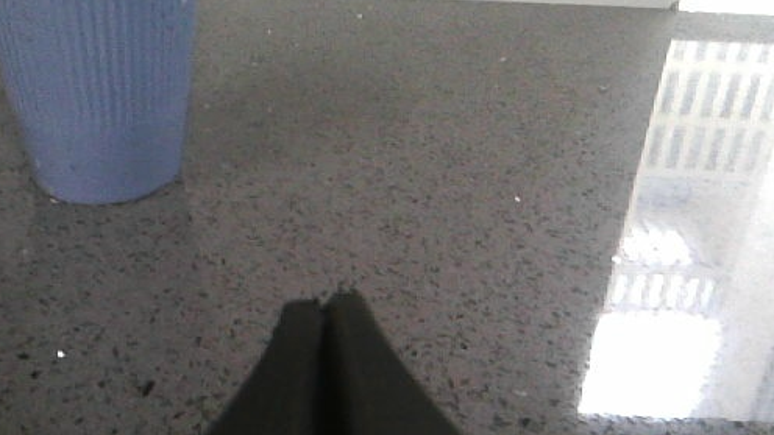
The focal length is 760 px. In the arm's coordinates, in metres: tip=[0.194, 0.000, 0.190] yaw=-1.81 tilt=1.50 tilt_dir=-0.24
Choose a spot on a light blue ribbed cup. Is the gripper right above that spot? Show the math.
Light blue ribbed cup: at (88, 31)
Where the gripper would land: below the picture
Offset right in the picture ≈ -0.075 m
Offset up in the picture ≈ 0.143 m
Picture right, in the arm's axes = (cos(yaw), sin(yaw)) = (cos(-1.81), sin(-1.81)) = (-0.237, -0.972)
Picture up, in the arm's axes = (-sin(yaw), cos(yaw)) = (0.972, -0.237)
Move = offset right * picture right + offset up * picture up = -0.075 * (-0.237, -0.972) + 0.143 * (0.972, -0.237) = (0.157, 0.039) m
Goal = tip + move = (0.194, 0.000) + (0.157, 0.039) = (0.351, 0.039) m
Length of the move = sqrt(0.157^2 + 0.039^2) = 0.162 m
Lined up (within 0.02 m)? 0.162 >= 0.02, so no
